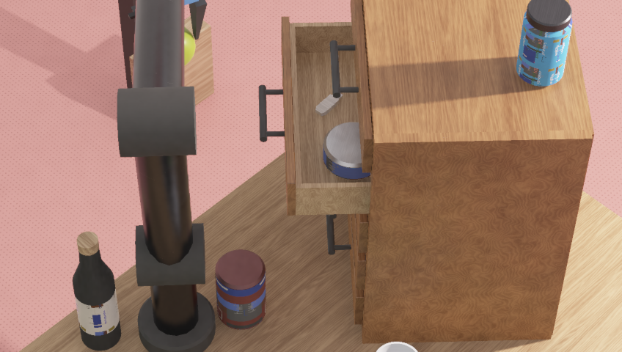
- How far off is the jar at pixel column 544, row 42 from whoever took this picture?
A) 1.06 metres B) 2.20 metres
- B)
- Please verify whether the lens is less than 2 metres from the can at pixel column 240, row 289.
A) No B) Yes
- A)
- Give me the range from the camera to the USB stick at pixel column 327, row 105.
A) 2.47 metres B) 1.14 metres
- A)
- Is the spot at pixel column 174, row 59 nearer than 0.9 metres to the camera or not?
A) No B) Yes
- A)
